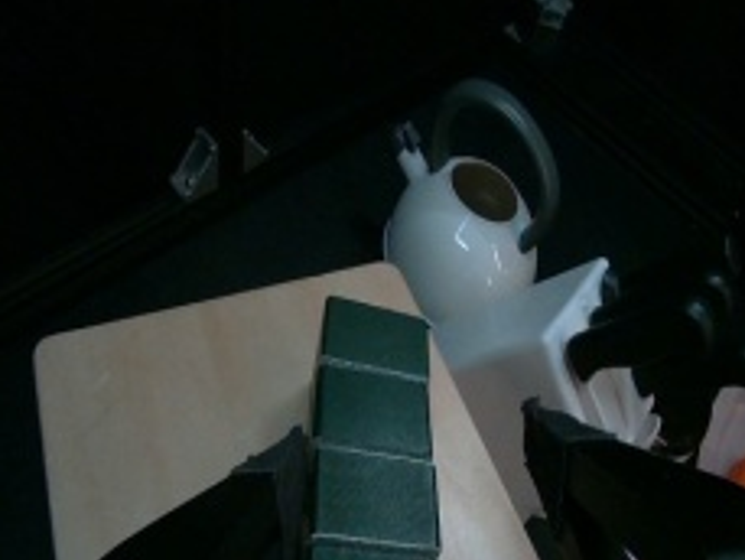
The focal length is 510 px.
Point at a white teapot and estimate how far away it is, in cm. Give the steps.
Location: (460, 236)
Endpoints: (386, 256), (548, 148)
Apparent size = sqrt((548 - 386)^2 + (256 - 148)^2) = 195 px
Real size: about 11.7 cm
Distance = focal length * real size / apparent size = 510 * 11.7 / 195 = 30.6 cm
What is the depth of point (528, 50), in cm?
55.6
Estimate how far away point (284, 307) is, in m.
0.200
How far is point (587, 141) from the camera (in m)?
0.528
